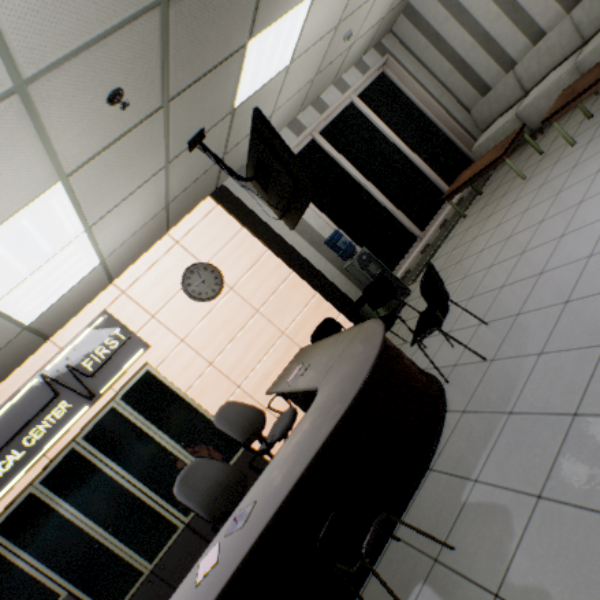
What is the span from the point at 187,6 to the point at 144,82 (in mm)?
589

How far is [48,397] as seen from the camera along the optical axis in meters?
5.60

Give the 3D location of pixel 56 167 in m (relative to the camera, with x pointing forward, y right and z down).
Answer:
(3.15, -1.63, -0.90)

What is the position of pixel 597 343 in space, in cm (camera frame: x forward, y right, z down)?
(248, 181, 27)

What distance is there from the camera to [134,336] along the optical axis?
236 inches

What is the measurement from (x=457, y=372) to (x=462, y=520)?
1.50 metres

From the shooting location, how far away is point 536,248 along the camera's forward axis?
13.6 ft

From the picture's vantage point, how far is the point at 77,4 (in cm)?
224

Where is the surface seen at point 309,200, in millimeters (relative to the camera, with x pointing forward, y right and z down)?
(4069, 107, -925)

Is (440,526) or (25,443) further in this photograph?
(25,443)

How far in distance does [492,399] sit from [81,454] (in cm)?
444

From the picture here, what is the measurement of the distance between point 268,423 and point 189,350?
1.49 metres

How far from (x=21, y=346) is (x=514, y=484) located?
5.09m

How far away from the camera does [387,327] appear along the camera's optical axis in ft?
15.5

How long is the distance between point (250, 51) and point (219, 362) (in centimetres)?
389

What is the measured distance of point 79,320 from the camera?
19.4 feet

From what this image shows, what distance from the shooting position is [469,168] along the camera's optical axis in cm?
727

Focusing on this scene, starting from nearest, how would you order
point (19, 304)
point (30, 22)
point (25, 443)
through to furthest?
point (30, 22), point (19, 304), point (25, 443)

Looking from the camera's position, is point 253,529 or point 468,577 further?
point 253,529

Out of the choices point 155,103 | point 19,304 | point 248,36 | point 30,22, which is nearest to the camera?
point 30,22

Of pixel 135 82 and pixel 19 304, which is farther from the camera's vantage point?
pixel 19 304

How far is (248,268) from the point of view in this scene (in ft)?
21.8

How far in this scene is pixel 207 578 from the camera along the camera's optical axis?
2.83 meters
